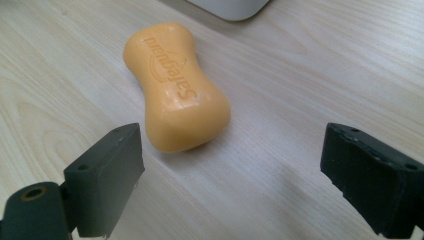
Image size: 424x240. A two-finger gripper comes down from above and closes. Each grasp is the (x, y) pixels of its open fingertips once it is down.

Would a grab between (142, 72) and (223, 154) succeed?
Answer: No

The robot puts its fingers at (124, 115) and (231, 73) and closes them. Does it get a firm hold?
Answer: Yes

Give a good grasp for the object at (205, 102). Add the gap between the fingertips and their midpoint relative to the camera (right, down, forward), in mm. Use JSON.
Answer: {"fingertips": [[133, 108], [219, 73]], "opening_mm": 64, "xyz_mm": [-24, -20, 150]}

